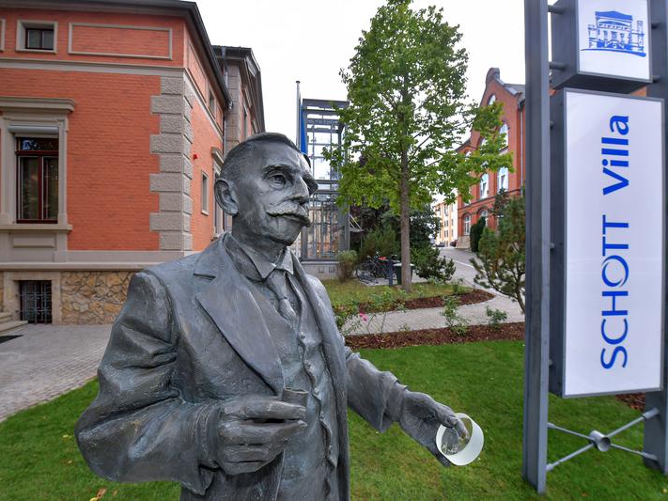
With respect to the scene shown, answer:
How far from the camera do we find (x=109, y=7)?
8422 millimetres

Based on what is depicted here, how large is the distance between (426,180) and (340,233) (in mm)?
7566

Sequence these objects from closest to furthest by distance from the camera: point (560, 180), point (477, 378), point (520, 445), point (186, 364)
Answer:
point (186, 364)
point (560, 180)
point (520, 445)
point (477, 378)

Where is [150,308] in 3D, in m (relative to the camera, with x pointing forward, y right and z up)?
(1.00, -0.55, -0.17)

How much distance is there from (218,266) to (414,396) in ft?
3.00

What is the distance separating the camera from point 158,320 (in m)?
1.00

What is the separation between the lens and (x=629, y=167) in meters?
3.12

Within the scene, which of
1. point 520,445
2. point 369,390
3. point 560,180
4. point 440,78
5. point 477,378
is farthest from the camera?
point 440,78

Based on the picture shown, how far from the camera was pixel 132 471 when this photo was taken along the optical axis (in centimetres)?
91

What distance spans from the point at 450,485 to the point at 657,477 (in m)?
1.98

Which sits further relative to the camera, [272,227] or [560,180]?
[560,180]

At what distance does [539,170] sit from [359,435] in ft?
11.1

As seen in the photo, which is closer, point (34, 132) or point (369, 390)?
point (369, 390)

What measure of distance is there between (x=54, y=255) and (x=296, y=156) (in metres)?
10.0

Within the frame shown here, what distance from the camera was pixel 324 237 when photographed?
62.8 feet

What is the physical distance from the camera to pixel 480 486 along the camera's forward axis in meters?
3.17

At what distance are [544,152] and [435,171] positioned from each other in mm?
9297

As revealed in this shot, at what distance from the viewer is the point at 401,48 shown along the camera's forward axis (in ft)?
36.1

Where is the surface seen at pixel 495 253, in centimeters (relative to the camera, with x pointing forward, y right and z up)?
(711, 340, -5)

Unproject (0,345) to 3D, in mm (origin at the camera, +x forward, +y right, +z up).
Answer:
(6856, -6903, -1959)

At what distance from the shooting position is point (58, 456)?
3.37 meters

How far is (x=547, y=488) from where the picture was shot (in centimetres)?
313

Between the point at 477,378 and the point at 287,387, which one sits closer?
the point at 287,387
